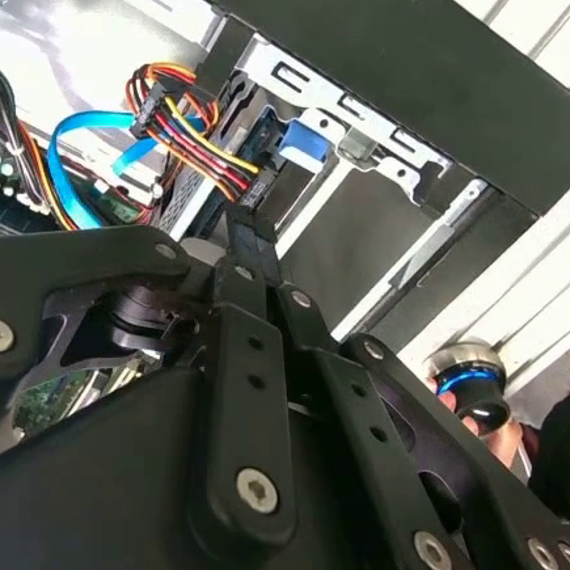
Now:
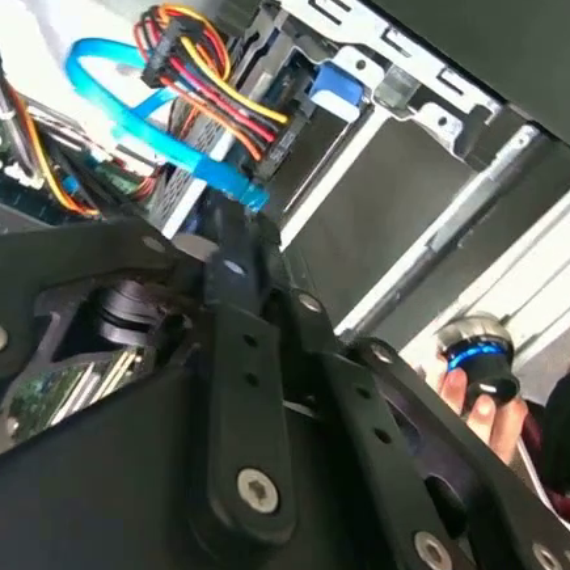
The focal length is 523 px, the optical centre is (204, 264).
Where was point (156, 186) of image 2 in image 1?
[153, 215]
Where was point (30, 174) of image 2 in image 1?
[39, 203]
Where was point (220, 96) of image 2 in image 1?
[200, 148]
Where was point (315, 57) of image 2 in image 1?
[284, 115]
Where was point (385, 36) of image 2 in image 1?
[342, 102]
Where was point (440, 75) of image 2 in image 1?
[393, 135]
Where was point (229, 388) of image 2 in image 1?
on the gripper
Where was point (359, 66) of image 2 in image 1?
[322, 124]
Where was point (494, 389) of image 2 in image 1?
[486, 413]
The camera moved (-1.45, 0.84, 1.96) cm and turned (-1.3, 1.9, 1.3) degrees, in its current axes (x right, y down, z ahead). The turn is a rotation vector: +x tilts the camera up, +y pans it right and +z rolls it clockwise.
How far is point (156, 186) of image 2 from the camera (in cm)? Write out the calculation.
In image 1: (153, 215)
Lens distortion: small
Corrected for the turn = (153, 215) rotated by (1.3, -1.9, -1.3) degrees = (134, 204)
Parallax in x = 134 - 156 = -22 px
Pixels from centre = 134 - 204 = -70 px
Depth = (focal length * move right - pixels from centre * move ahead) / parallax = (523 * (-1.45) - (-70) * 1.96) / (-22) = (-758.35 - (-137.2)) / (-22) = -621.15 / (-22) = 28.2 cm
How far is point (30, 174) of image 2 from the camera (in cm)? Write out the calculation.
In image 1: (39, 203)
Lens distortion: small
Corrected for the turn = (39, 203) rotated by (1.3, -1.9, -1.3) degrees = (18, 194)
Parallax in y = 194 - 174 = 20 px
Pixels from centre = 194 - 264 = -70 px
Depth = (focal length * move down - pixels from centre * move ahead) / parallax = (523 * 0.84 - (-70) * 1.96) / 20 = (439.32 - (-137.2)) / 20 = 576.52 / 20 = 28.8 cm
